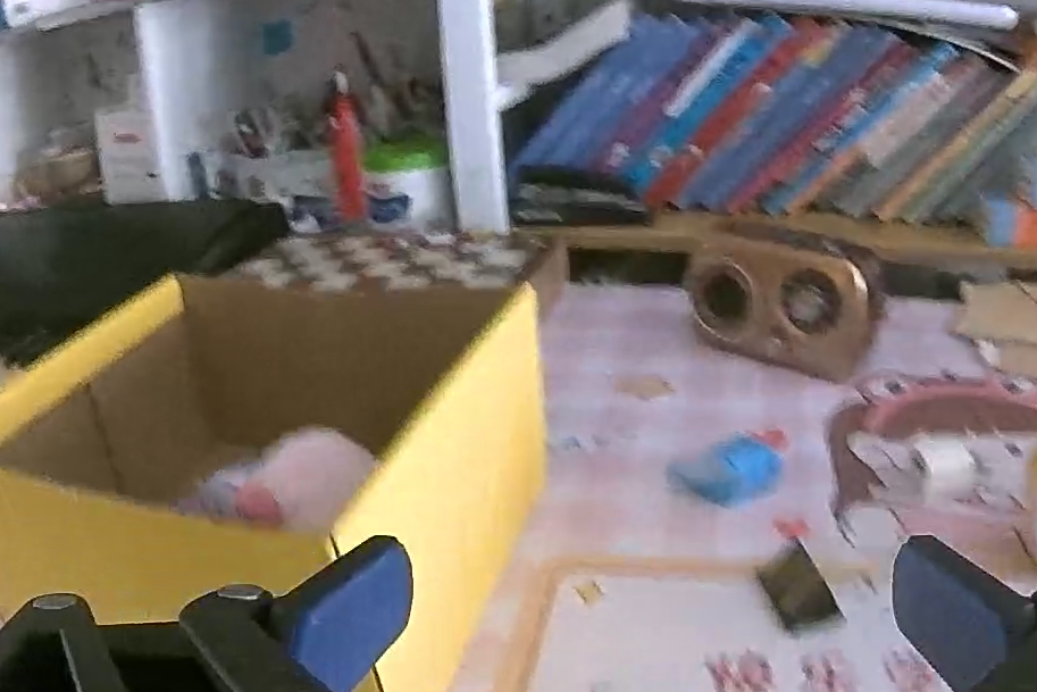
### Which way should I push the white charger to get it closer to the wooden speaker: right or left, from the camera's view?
left

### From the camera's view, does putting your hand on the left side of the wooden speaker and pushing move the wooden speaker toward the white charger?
yes

